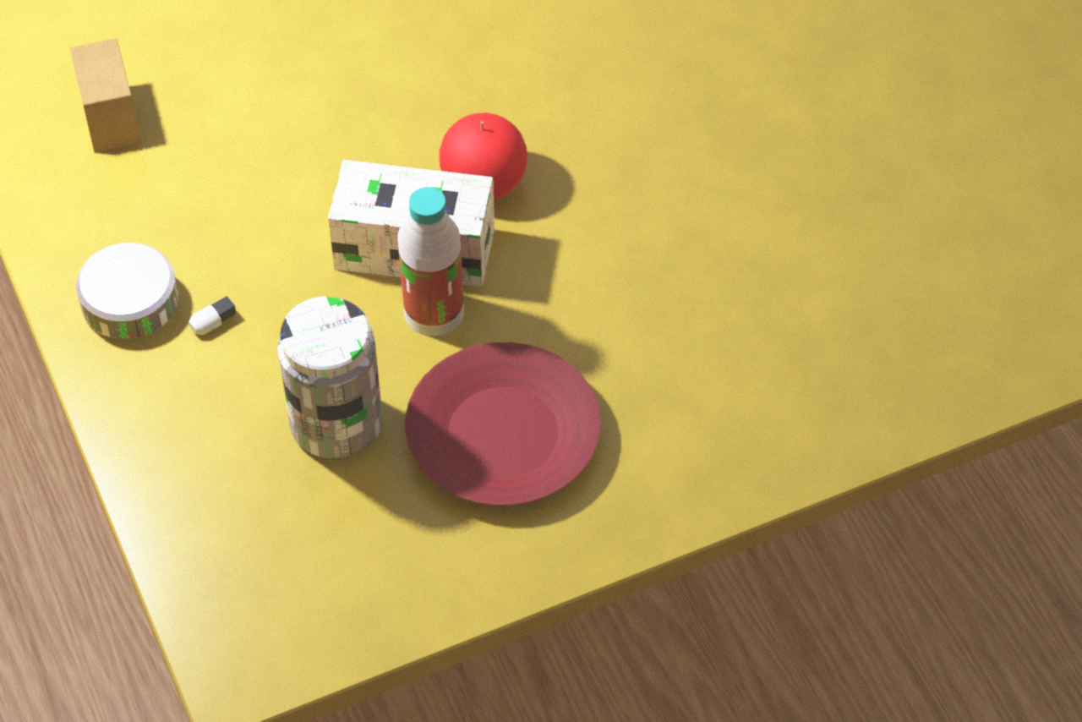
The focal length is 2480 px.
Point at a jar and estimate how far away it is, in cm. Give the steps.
Pixel: (330, 377)
Edge pixels: (284, 382), (378, 372)
Span in pixels = sqrt((378 - 284)**2 + (382 - 372)**2) = 95 px
Real span ~ 7.6 cm
Distance from the camera = focal length * real span / span in pixels = 2480 * 7.6 / 95 = 198.4 cm
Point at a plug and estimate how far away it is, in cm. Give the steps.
Pixel: (212, 316)
Edge pixels: (191, 328), (233, 304)
Span in pixels = sqrt((233 - 191)**2 + (328 - 304)**2) = 48 px
Real span ~ 4.2 cm
Distance from the camera = focal length * real span / span in pixels = 2480 * 4.2 / 48 = 217.0 cm
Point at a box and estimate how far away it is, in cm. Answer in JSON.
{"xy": [385, 208], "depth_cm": 213.8}
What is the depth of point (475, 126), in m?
2.192
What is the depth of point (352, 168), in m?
2.164
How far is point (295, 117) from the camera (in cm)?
229.5
